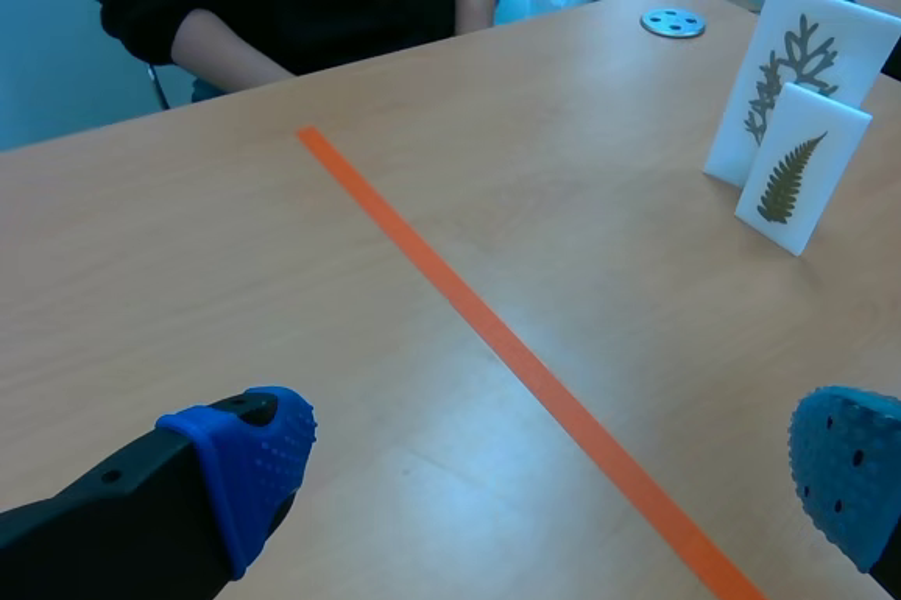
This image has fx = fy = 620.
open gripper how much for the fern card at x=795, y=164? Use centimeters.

6.1 centimeters

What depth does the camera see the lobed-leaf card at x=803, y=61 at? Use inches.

17.2 inches

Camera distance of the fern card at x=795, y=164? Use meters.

0.436 meters

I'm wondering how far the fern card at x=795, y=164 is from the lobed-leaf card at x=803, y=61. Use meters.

0.075 meters

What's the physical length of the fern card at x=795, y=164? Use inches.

4.0 inches

